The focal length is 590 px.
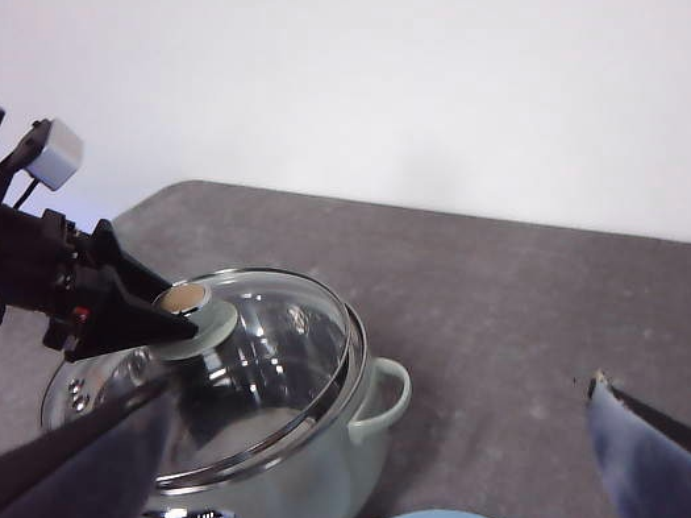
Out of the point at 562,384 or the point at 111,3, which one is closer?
the point at 562,384

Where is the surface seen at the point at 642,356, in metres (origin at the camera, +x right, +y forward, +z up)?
(0.305, 0.591, -0.100)

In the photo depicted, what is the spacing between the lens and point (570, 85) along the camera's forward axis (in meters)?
0.714

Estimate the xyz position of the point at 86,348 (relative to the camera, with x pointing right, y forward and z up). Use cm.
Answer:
(-18.5, 43.7, -6.4)

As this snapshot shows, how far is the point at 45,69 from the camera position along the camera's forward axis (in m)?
1.159

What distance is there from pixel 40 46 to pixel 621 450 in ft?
4.117

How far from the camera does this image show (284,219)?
0.962 meters

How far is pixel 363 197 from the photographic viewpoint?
3.190 feet

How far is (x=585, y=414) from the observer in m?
0.544

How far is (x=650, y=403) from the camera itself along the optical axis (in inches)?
21.27

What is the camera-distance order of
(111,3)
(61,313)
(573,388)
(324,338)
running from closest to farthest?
(61,313) → (324,338) → (573,388) → (111,3)

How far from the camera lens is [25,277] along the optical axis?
15.88 inches

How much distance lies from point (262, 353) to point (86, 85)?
79.5 cm

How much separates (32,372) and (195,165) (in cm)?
50.8

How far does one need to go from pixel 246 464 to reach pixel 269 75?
68.5cm

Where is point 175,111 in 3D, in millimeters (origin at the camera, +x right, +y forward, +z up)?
(-294, 1068, 256)

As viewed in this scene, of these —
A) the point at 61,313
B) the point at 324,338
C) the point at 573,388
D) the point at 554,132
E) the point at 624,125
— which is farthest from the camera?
the point at 554,132

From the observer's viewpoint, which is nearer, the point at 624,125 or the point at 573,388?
the point at 573,388

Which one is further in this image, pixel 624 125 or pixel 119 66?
pixel 119 66

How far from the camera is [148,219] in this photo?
103.5 cm

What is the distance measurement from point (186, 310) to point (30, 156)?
0.156 metres

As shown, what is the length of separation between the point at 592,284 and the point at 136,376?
514 millimetres

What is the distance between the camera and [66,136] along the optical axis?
42.7 centimetres
